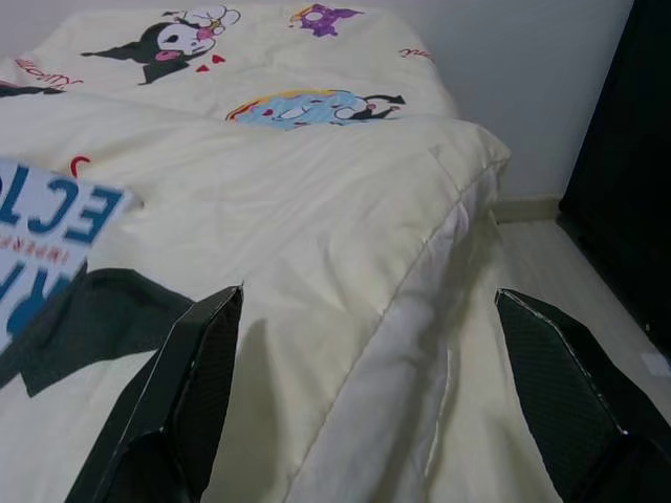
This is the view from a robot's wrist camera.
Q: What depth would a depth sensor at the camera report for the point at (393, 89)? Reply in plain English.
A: 20.5 in, roughly.
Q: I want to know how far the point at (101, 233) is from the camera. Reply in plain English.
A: I'd estimate 9.2 in.
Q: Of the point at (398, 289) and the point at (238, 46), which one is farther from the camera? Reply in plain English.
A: Probably the point at (238, 46).
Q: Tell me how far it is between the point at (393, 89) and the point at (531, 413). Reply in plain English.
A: I'd say 19.1 in.
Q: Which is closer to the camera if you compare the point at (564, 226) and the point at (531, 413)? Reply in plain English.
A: The point at (531, 413), I think.
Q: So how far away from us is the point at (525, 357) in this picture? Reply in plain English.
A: Roughly 3.8 in from the viewpoint.
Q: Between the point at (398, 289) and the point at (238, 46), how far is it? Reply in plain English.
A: My estimate is 25.2 in.
